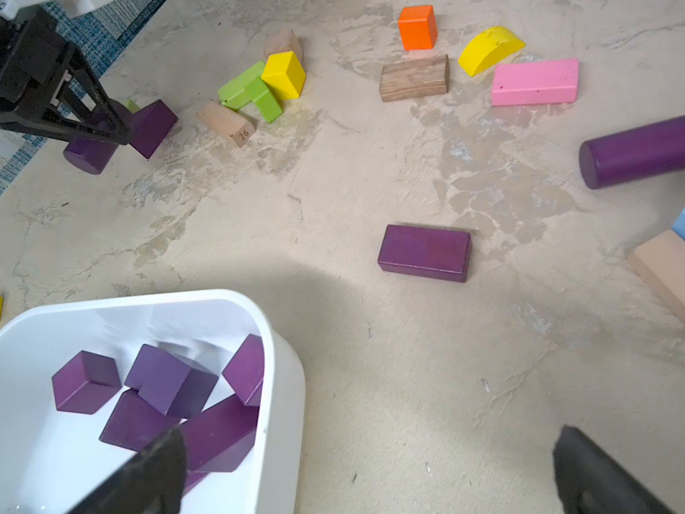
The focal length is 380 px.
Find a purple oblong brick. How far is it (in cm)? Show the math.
Position in the image: (88, 377)
Edge pixels: (66, 363), (103, 404)
Span in the image = sqrt((103 - 66)**2 + (404 - 363)**2) = 55 px
Actual span ~ 3.9 cm
Distance from the camera = focal length * actual span / span in the image = 380 * 3.9 / 55 = 26.9 cm
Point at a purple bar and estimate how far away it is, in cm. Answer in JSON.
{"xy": [666, 147], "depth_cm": 22.2}
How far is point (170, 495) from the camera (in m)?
0.090
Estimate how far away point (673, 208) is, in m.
0.231
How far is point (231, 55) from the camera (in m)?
0.471
